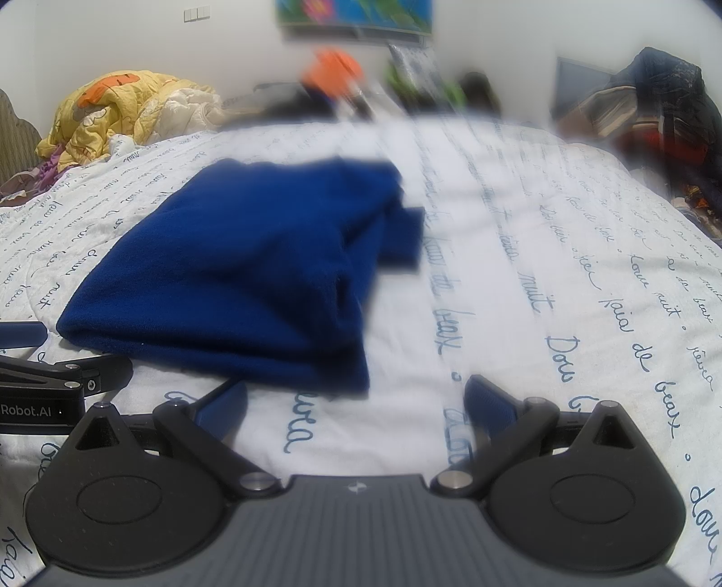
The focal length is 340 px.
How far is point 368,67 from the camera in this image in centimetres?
206.4

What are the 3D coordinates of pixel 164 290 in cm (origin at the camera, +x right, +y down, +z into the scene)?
(-12.0, -0.8, 18.0)

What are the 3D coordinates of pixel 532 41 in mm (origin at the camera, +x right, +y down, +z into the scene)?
(1306, -1992, 1694)

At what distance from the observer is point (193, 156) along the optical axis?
0.528 m

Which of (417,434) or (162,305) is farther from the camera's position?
(162,305)

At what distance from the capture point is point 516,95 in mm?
2107

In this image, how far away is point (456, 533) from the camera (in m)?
0.042

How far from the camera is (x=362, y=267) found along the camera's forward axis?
19.1 cm

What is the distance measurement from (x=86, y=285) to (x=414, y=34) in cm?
284.3

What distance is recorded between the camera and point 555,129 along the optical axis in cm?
143.8

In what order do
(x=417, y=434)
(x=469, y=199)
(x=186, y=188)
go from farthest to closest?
(x=469, y=199) → (x=186, y=188) → (x=417, y=434)

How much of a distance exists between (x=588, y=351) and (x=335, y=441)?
6.05 inches

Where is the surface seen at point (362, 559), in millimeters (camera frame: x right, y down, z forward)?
(0, 37, 38)

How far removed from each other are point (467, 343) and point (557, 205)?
283 mm

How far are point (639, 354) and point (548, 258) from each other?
11.6cm

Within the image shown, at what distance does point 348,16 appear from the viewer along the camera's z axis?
5.710ft

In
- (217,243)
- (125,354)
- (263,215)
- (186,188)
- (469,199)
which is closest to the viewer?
(125,354)

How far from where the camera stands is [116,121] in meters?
0.689

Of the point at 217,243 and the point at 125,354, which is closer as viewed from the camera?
the point at 125,354

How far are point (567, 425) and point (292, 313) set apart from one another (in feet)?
0.416

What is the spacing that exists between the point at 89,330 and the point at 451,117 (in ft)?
3.083

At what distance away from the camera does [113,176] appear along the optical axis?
47.3cm

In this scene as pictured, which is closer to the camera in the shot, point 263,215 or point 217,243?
point 217,243
